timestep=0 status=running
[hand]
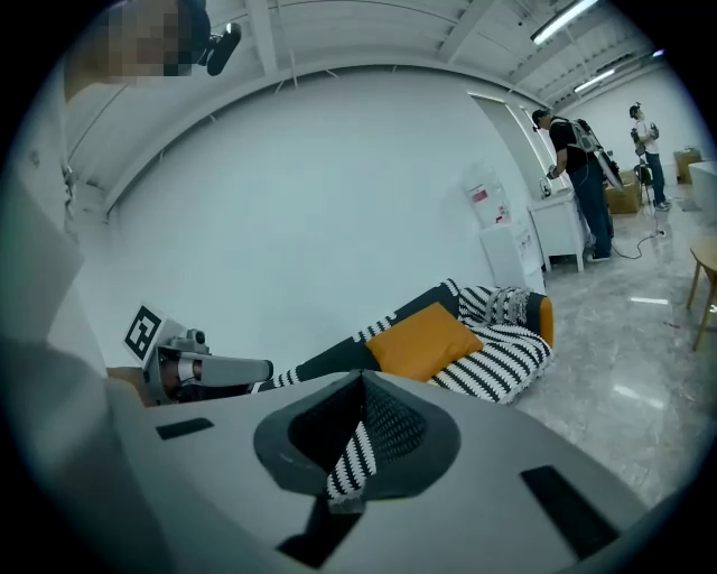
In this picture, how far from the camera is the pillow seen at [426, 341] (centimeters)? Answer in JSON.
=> {"estimate_cm": 83.9}
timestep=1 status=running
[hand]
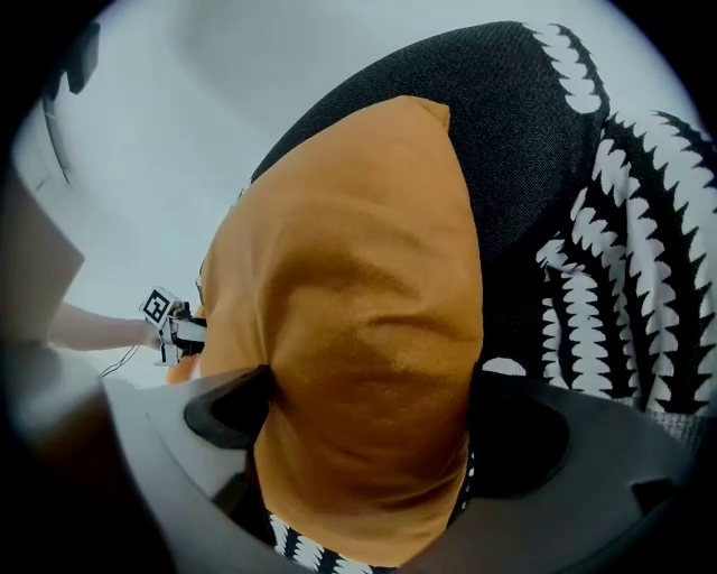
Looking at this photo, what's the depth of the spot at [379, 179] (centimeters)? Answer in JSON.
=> {"estimate_cm": 9.4}
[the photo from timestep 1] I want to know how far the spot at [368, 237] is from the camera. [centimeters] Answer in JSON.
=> {"estimate_cm": 9.0}
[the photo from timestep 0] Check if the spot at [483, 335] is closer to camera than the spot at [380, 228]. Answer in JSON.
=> {"estimate": true}
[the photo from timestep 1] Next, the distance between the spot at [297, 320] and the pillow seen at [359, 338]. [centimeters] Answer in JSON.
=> {"estimate_cm": 4.1}
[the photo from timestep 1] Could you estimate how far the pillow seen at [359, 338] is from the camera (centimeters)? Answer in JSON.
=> {"estimate_cm": 7.9}
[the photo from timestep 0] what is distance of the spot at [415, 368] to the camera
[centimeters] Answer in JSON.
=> {"estimate_cm": 75.3}
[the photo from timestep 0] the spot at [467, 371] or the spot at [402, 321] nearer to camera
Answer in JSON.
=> {"estimate": "spot at [467, 371]"}
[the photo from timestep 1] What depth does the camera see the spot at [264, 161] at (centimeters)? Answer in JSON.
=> {"estimate_cm": 22.5}
